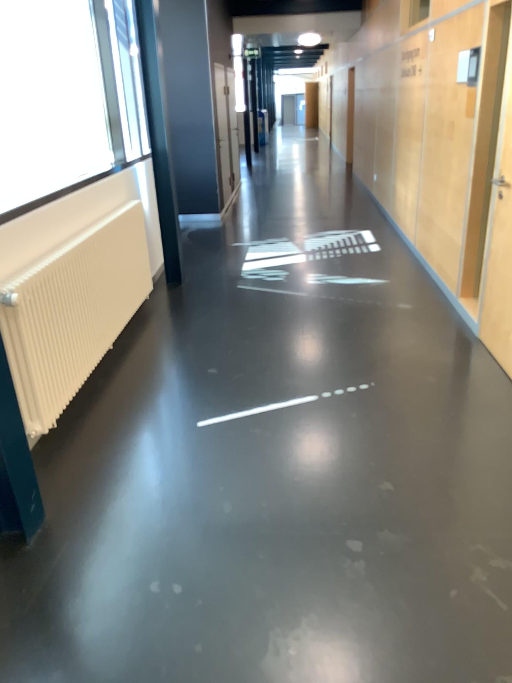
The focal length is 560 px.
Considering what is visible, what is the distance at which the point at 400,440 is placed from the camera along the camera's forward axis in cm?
272

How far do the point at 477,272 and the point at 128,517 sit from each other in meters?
2.88

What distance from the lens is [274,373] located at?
11.3 feet

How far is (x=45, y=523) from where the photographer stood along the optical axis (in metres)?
2.28

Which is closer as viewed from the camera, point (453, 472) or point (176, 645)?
point (176, 645)

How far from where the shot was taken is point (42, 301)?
2674 millimetres

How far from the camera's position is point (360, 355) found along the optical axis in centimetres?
361

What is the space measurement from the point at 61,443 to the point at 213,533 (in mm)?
1043

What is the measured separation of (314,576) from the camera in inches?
77.6

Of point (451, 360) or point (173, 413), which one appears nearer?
point (173, 413)

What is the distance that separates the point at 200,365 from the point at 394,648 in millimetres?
2154

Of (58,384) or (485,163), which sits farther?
(485,163)

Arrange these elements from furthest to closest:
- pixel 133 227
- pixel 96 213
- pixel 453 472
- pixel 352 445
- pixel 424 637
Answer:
1. pixel 133 227
2. pixel 96 213
3. pixel 352 445
4. pixel 453 472
5. pixel 424 637

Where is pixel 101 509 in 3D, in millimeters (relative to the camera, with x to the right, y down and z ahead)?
(-641, 732, 2346)

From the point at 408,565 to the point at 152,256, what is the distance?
3.52 metres

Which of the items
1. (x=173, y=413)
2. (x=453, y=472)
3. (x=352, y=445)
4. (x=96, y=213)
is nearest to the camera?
(x=453, y=472)

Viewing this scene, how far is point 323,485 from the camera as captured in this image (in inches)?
95.8

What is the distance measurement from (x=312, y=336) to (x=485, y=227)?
4.61 ft

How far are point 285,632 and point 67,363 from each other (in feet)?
5.89

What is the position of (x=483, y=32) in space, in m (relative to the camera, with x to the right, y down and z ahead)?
(1.49, -1.97, 3.68)

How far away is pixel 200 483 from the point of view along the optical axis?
8.17ft

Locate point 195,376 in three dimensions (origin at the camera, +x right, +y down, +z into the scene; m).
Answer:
(-0.37, 0.26, 3.44)

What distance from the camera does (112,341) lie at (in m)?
3.83
